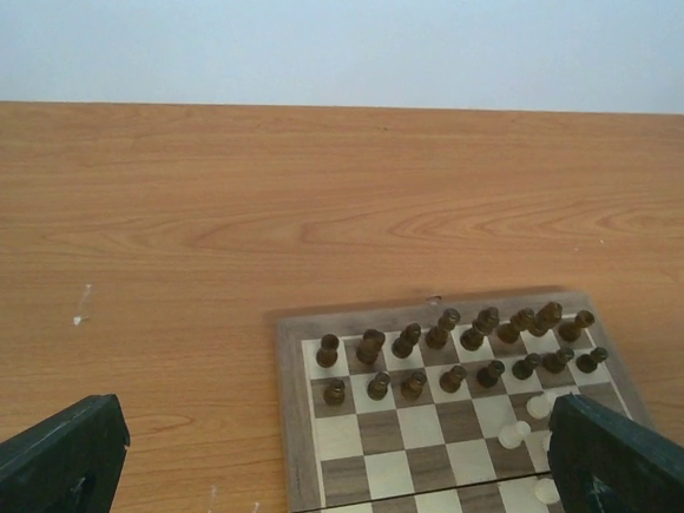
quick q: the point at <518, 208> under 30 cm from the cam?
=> No
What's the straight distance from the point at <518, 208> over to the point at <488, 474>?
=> Roughly 29.4 cm
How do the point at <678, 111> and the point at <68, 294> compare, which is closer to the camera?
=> The point at <68, 294>
